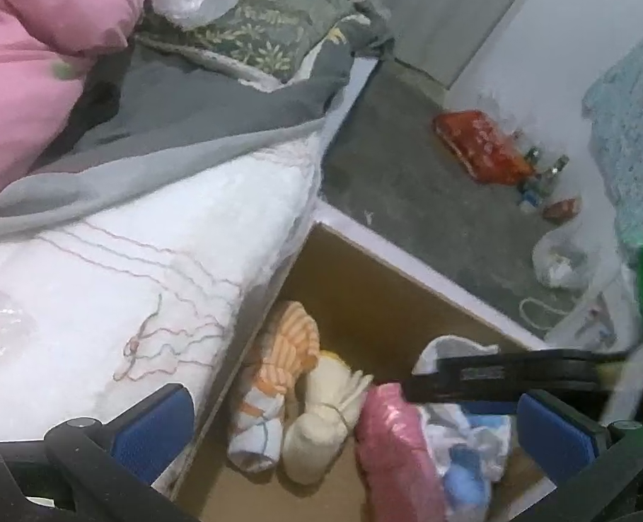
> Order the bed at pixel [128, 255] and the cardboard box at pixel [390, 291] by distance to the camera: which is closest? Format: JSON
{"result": "bed"}
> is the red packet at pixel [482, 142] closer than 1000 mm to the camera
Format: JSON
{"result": false}
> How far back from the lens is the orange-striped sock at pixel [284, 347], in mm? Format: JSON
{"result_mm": 357}
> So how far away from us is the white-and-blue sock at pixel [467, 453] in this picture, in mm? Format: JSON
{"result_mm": 356}
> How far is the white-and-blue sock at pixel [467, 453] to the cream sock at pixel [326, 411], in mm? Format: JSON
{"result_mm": 113}
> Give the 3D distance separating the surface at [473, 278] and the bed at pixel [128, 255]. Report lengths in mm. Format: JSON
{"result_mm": 1337}
